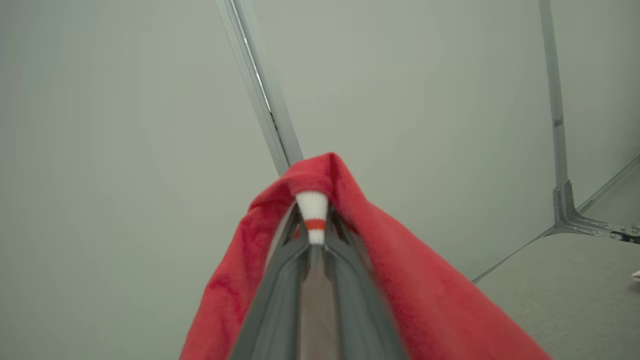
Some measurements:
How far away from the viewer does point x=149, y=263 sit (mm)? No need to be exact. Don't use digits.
Four hundred ninety-one millimetres.
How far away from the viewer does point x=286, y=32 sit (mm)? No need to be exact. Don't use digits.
Five hundred forty-one millimetres.
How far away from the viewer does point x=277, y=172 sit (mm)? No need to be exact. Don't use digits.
Five hundred seventy-eight millimetres.
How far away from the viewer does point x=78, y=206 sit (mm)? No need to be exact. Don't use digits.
Four hundred thirty-four millimetres.
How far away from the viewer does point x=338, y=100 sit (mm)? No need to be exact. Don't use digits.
Six hundred eleven millimetres.
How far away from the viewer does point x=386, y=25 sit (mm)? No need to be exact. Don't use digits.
Six hundred thirty-five millimetres.
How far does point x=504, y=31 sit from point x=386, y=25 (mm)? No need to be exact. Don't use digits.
Four hundred fourteen millimetres.
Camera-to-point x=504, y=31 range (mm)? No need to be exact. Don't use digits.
Seven hundred twenty-nine millimetres.
